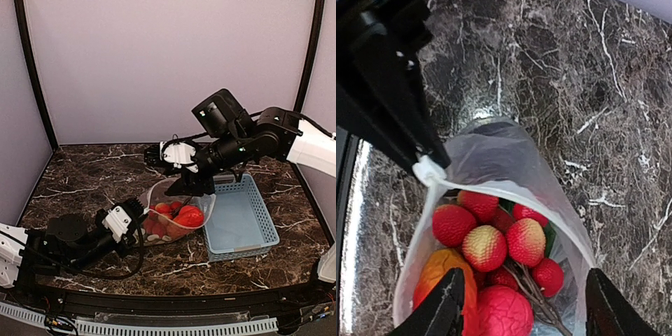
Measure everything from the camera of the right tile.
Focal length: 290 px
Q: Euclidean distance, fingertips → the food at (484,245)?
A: 114 mm
